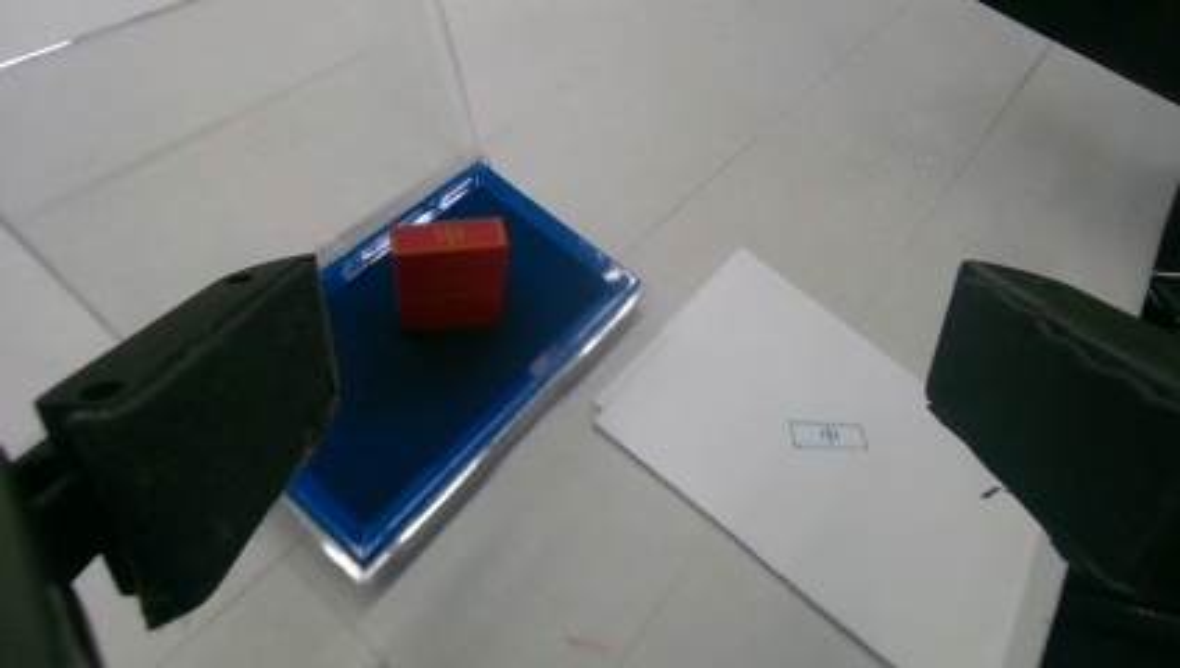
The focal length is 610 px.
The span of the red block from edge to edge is 31 millimeters.
